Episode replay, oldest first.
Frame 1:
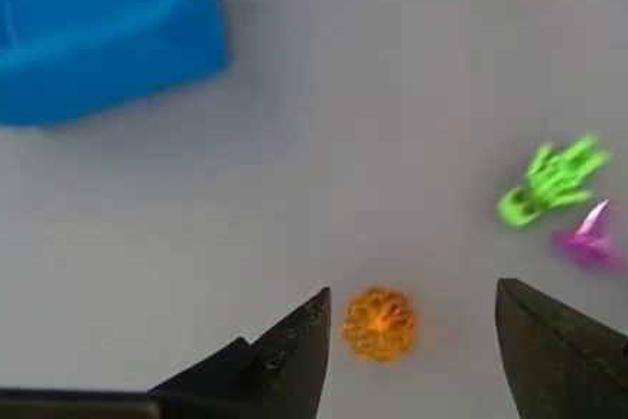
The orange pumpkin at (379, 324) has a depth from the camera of 14 cm.
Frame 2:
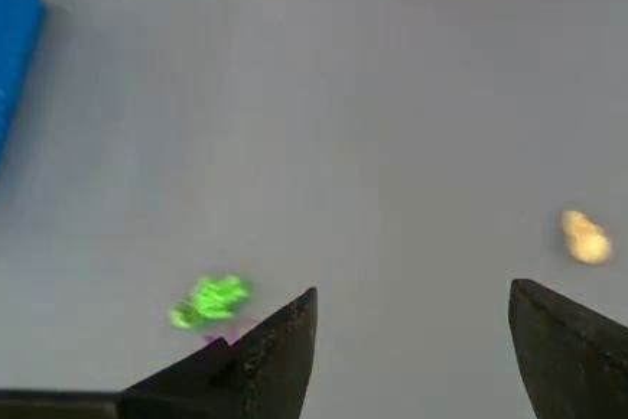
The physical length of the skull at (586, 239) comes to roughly 3 cm.
